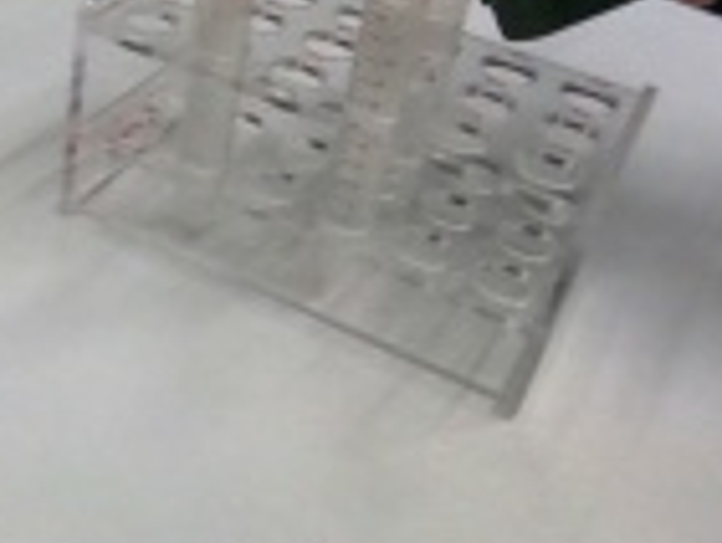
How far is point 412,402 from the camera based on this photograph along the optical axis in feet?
1.059

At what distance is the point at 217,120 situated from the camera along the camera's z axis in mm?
318

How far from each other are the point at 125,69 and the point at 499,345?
5.21 inches

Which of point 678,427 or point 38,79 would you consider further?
point 38,79

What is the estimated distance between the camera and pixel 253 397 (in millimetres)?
308

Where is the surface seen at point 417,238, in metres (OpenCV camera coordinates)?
(0.014, -0.009, 0.315)

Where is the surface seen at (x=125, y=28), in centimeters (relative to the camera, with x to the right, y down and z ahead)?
(-6.9, -7.1, 31.6)

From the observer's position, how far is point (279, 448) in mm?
296

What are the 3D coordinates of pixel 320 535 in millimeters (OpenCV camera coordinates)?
(-11, 64, 277)

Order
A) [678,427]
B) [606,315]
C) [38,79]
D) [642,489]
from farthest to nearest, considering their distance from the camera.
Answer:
1. [38,79]
2. [606,315]
3. [678,427]
4. [642,489]

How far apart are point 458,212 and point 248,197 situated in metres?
0.065

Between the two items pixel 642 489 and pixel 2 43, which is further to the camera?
pixel 2 43

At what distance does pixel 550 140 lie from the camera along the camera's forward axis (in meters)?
0.316

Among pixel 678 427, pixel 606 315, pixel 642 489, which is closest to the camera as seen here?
pixel 642 489

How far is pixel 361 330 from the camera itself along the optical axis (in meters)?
0.338

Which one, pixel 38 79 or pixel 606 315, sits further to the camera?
pixel 38 79

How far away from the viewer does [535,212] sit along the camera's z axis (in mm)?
293

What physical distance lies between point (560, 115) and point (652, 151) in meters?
0.155

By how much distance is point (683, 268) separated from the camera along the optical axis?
0.408 m

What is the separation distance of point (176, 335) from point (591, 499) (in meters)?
0.119

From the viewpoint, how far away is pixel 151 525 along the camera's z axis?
0.870 feet

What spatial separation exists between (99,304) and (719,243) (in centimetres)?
22.7

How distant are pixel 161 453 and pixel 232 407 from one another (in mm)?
27
